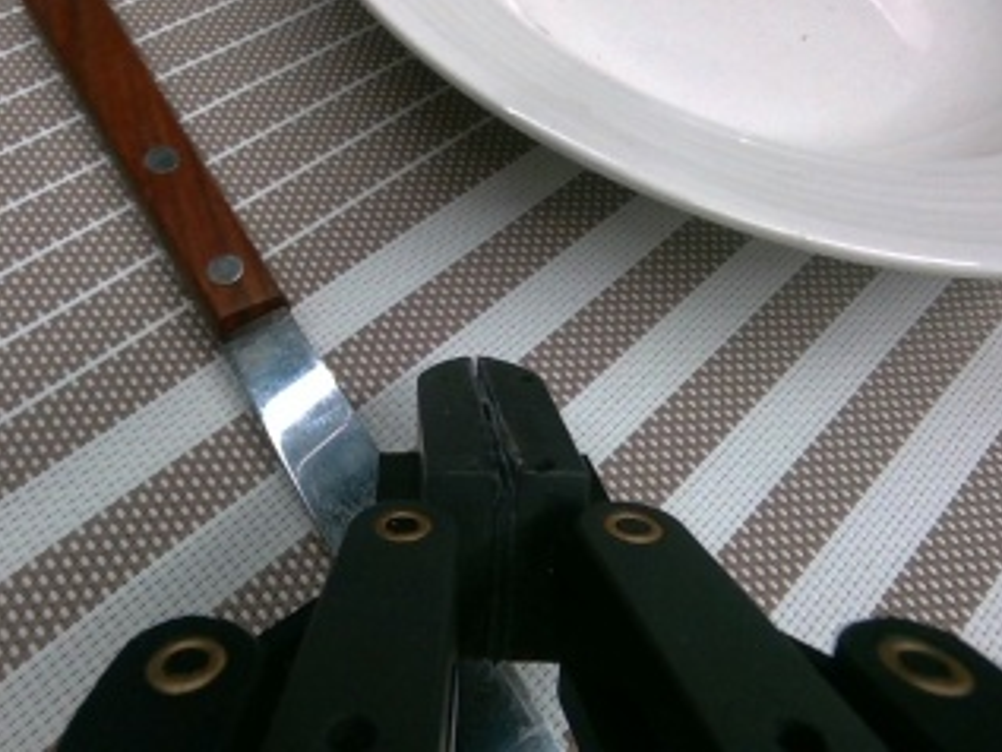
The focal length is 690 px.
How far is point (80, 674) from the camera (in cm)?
9.4
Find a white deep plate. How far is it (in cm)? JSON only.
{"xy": [855, 121], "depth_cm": 14.8}
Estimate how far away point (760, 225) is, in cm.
9.4
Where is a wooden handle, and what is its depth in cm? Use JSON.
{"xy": [207, 241], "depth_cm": 12.0}
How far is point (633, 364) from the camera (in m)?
0.124
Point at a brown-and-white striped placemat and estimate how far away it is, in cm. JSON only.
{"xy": [20, 497], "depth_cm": 10.4}
